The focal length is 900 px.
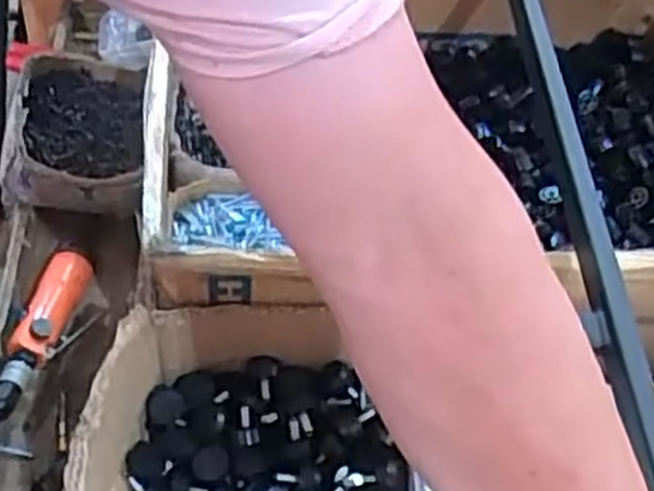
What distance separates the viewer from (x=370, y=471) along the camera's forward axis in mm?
690

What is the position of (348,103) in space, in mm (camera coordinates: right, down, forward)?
(8, -55, 347)

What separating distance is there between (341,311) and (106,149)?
22.45 inches

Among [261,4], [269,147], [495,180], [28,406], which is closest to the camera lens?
[261,4]

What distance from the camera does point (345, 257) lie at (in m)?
0.379

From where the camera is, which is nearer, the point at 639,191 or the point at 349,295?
the point at 349,295

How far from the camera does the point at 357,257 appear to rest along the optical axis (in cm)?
37.8

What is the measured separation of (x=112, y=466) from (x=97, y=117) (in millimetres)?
395

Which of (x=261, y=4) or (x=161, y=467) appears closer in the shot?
(x=261, y=4)

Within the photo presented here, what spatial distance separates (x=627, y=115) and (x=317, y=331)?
39.2cm

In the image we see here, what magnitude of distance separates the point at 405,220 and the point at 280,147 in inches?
2.39

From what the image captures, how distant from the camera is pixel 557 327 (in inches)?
15.43

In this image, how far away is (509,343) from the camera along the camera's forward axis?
1.249ft

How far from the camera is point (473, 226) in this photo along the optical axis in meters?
0.377

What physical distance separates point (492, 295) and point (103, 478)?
1.251 ft

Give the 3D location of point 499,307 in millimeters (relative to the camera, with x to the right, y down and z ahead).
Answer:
(72, 26, 382)

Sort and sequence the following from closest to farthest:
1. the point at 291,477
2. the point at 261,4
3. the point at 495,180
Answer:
the point at 261,4 → the point at 495,180 → the point at 291,477

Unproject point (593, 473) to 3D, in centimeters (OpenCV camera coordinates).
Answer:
(11.1, 9.5, 38.6)

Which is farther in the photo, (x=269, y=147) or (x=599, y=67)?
(x=599, y=67)

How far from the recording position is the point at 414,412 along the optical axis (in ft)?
1.304

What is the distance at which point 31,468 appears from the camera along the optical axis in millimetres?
758

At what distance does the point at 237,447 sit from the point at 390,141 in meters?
0.399

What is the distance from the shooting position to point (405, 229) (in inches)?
14.69
